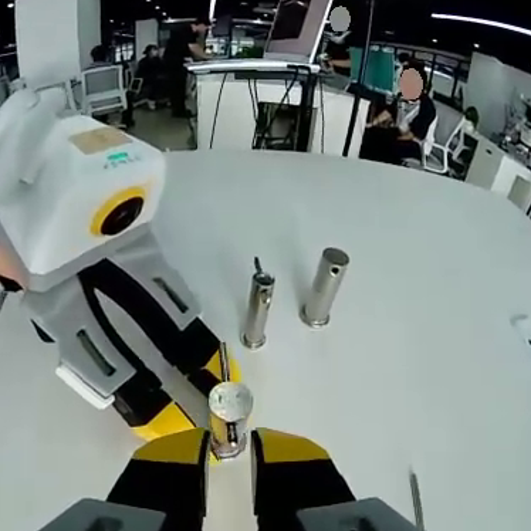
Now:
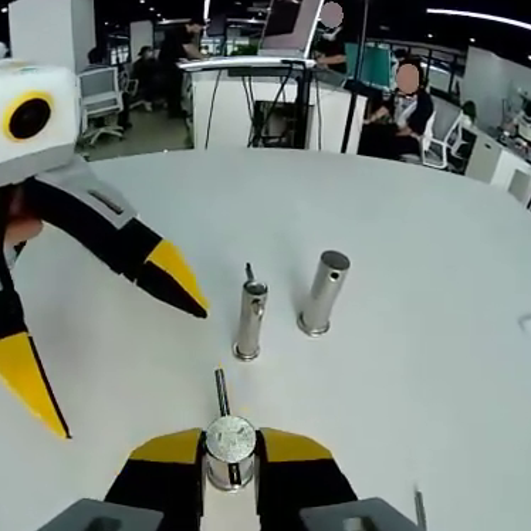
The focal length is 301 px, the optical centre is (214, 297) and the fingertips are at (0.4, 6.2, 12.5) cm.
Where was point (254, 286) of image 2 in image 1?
[263, 277]
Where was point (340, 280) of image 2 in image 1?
[339, 275]
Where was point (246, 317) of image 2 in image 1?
[254, 306]
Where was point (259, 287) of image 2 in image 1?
[266, 278]
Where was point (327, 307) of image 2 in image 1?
[328, 300]
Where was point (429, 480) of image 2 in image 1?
[423, 466]
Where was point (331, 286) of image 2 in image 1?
[332, 281]
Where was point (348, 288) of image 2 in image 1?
[347, 284]
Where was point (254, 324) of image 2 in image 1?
[262, 313]
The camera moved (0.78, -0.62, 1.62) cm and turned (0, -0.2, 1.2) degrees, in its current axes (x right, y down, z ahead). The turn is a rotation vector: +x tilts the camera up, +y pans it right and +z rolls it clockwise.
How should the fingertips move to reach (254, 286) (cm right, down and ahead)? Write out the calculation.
Match in image 1: (263, 277)
Lens distortion: small
Without the rotation = (263, 277) rotated by (0, 0.2, -1.2) degrees = (264, 276)
Shift in x = 264 - 254 = 10 px
Pixels from centre = 264 - 214 = 50 px
Depth = (focal length × move right - pixels from centre × move ahead) / shift = (301 × 0.78 - 50 × 1.62) / 10 = (234.78 - 81) / 10 = 153.78 / 10 = 15.4 cm
Right of the camera = (x - centre x) × depth / focal length = (254 - 214) × 15.4 / 301 = 2.0 cm
Down from the camera = (y - centre y) × depth / focal length = (286 - 297) × 15.4 / 301 = -0.6 cm
From the fingertips = (right, down, depth) - fingertips = (2.0, -0.6, 15.4) - (0.4, 6.2, 12.5) = (1.6, -6.8, 2.9) cm
Between the fingers? no
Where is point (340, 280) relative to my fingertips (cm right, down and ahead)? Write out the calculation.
Match in image 1: (339, 275)
Lens distortion: small
Without the rotation = (339, 275) rotated by (0, 0.2, -1.2) degrees = (340, 272)
Shift in y = 272 - 280 = -8 px, too small to triangulate
Depth by eye ≈ 17.9 cm
Right of the camera ≈ 8.0 cm
Down from the camera ≈ -1.1 cm
From the fingertips = (right, down, depth) - fingertips = (8.0, -1.1, 17.9) - (0.4, 6.2, 12.5) = (7.6, -7.3, 5.4) cm
Between the fingers? no
